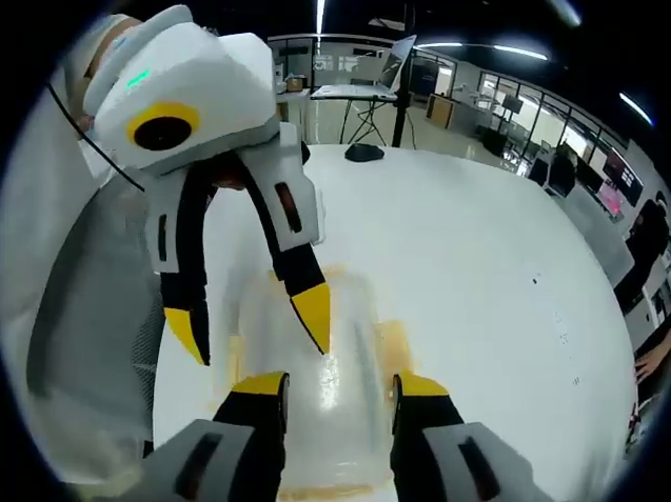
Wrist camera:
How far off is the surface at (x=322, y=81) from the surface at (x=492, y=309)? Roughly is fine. 605 centimetres
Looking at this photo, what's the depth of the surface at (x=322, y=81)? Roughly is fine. 439 centimetres
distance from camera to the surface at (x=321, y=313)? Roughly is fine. 12 centimetres
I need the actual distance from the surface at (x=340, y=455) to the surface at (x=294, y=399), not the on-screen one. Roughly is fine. 7 centimetres
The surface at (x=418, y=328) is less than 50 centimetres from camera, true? yes
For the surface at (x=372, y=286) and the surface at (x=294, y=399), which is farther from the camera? the surface at (x=372, y=286)
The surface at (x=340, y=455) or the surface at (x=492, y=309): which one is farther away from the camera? the surface at (x=492, y=309)
